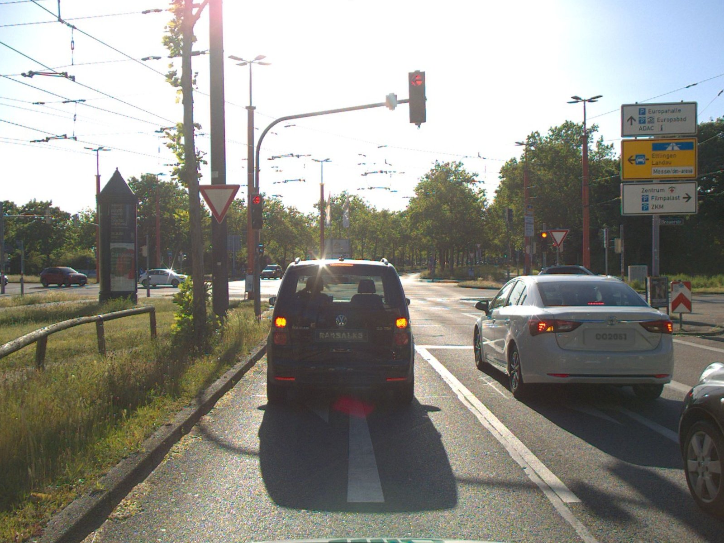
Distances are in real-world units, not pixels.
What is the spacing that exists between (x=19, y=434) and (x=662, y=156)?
21.2 metres

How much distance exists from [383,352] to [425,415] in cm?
78

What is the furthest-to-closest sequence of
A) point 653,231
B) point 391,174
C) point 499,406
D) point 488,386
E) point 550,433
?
point 653,231, point 391,174, point 488,386, point 499,406, point 550,433

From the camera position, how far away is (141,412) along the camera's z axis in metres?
6.85

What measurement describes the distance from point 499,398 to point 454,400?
1.81 ft

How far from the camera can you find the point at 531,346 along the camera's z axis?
28.4 feet

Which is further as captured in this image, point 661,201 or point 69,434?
point 661,201

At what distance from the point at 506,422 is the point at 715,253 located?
66.3 m

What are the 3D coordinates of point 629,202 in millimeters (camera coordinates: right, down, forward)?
(8218, -2033, 22631)

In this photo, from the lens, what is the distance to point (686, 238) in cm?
6759

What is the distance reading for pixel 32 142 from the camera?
72.2 feet

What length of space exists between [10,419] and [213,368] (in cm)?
493

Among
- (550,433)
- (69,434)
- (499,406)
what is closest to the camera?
(69,434)

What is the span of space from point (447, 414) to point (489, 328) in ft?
11.3

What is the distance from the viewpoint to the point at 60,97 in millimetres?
20732

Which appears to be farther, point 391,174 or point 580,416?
point 391,174

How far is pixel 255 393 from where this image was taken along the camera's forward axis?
909cm

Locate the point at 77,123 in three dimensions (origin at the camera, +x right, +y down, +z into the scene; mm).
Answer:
(-8488, -4196, 21586)

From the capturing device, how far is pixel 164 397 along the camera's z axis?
7.56m

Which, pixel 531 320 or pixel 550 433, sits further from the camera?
pixel 531 320

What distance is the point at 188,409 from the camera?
7.27 metres

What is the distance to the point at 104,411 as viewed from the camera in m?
6.79

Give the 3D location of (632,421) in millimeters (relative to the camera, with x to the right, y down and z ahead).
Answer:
(2777, 1472, 7560)
